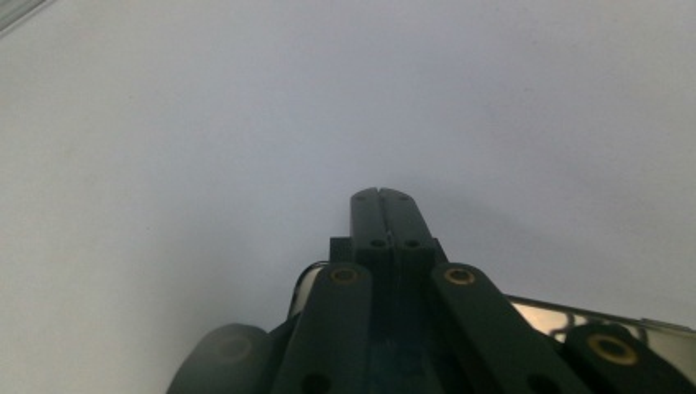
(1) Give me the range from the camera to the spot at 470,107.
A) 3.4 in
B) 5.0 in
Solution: B
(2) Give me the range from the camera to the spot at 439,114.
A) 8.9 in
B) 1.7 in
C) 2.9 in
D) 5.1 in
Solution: D
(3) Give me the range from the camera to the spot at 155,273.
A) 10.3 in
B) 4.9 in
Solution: B
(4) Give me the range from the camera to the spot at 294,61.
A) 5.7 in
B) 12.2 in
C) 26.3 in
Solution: A
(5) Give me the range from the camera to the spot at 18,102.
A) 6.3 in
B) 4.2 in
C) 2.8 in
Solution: A
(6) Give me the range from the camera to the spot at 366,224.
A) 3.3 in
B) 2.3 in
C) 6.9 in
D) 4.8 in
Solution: A
